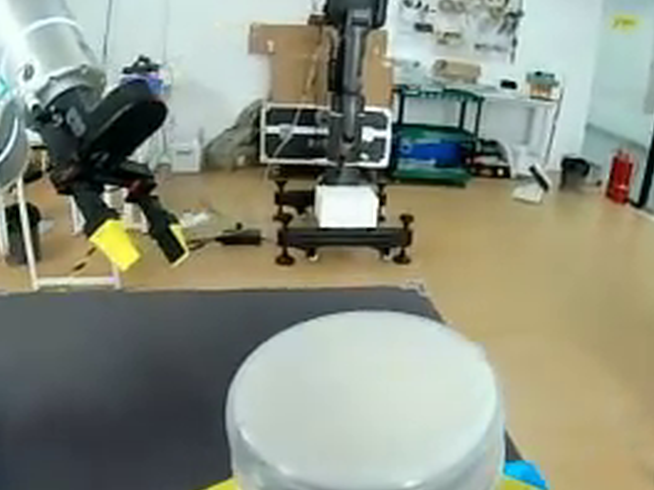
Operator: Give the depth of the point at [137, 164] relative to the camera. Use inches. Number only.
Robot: 19.5
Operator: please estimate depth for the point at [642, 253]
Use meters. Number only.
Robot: 2.937
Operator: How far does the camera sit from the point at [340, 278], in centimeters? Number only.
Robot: 248.3
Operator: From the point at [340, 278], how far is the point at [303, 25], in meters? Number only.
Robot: 2.274
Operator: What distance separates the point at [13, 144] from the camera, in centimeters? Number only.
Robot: 52.5
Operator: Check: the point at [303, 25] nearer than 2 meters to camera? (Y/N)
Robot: N.
